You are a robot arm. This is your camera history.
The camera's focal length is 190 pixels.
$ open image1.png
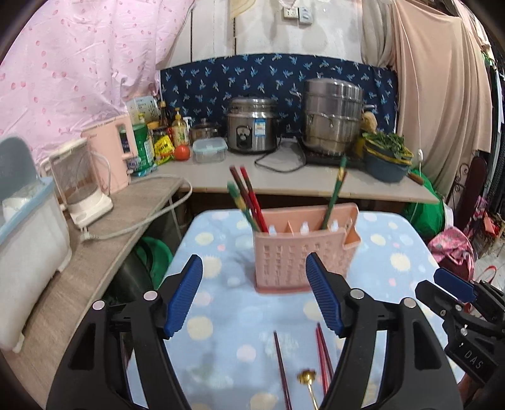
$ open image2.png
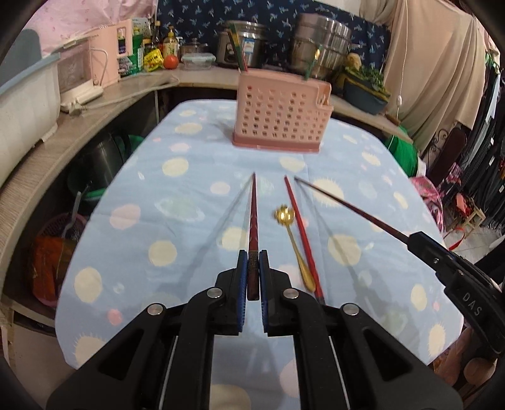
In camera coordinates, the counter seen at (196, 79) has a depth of 22.9 inches.
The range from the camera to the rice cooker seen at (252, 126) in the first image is 31.2 inches.
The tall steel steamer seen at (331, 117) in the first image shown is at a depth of 25.8 inches.
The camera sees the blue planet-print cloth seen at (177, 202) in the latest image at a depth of 10.0 inches.
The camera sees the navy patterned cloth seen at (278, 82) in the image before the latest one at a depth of 36.0 inches.
